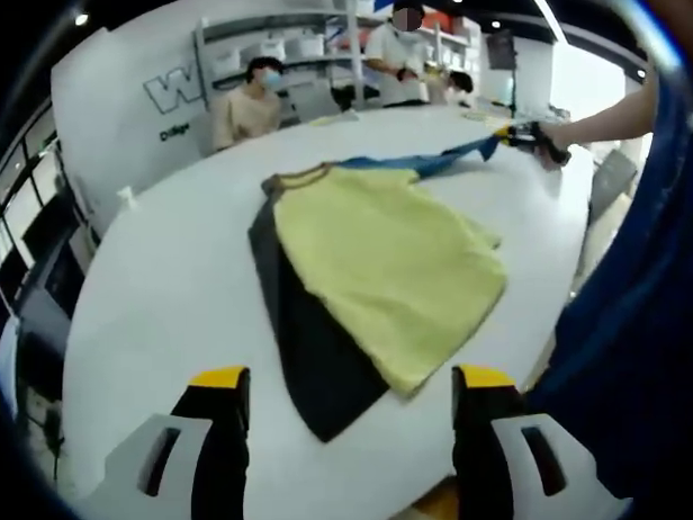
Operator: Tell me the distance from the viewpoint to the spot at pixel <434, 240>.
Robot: Maybe 28.1 cm.
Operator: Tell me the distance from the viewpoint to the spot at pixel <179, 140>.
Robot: Maybe 185.0 cm.
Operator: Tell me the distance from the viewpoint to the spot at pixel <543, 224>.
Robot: Maybe 31.1 cm.
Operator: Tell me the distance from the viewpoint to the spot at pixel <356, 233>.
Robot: Maybe 32.3 cm.
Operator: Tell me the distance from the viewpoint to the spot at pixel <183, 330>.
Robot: Maybe 23.4 cm.
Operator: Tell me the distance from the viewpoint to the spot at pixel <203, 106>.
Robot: Maybe 181.6 cm.
